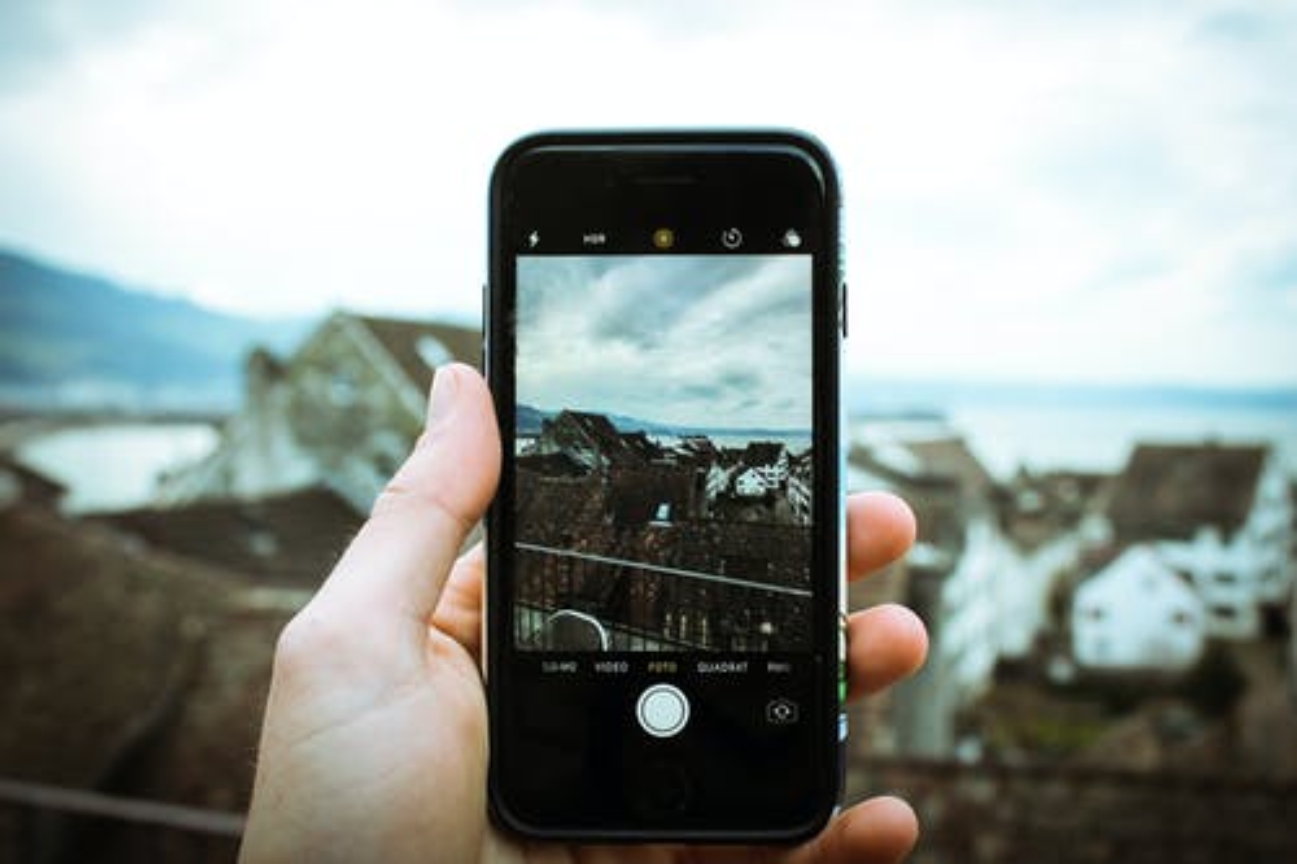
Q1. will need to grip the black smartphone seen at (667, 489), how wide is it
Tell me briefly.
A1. 2.6 in, roughly.

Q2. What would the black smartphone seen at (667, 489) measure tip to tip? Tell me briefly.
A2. I'd put the black smartphone seen at (667, 489) at 5.4 in.

